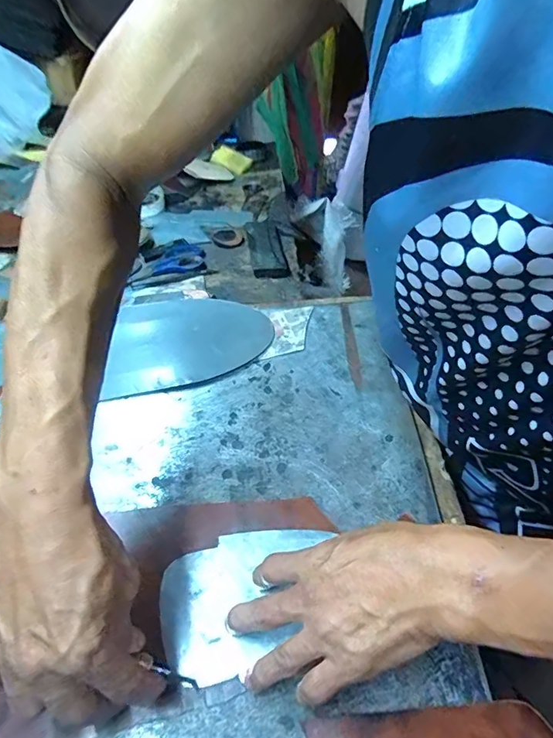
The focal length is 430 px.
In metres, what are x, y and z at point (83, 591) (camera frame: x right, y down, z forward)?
(-0.105, 0.121, 0.236)

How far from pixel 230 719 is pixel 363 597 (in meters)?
0.134

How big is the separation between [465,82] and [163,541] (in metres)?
0.366

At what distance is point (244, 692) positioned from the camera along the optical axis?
0.971 feet

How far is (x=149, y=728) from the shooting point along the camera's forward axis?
28.4 centimetres

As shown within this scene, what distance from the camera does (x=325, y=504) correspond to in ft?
1.266

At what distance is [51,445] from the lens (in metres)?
0.247

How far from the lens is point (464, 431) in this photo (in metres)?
0.365

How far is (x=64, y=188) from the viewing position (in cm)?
27.6

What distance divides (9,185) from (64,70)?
30.6cm

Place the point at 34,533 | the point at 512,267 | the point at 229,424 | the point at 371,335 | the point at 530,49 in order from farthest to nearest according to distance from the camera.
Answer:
the point at 371,335 > the point at 229,424 > the point at 34,533 > the point at 512,267 > the point at 530,49

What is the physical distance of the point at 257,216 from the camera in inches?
32.67

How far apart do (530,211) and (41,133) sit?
114.4cm

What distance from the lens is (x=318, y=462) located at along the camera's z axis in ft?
1.358

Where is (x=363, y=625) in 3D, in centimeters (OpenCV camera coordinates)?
(4.9, 14.5, 24.7)

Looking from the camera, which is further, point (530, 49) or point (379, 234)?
point (379, 234)

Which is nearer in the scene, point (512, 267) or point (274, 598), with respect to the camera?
point (512, 267)

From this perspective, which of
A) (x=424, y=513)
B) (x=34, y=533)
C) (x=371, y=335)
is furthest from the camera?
(x=371, y=335)

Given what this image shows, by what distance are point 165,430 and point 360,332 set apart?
0.828ft

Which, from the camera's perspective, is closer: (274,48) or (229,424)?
(274,48)

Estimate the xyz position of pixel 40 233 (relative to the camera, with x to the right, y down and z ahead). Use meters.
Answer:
(-0.147, -0.085, 0.270)

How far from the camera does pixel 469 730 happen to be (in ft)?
0.904

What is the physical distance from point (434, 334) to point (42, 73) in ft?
3.508
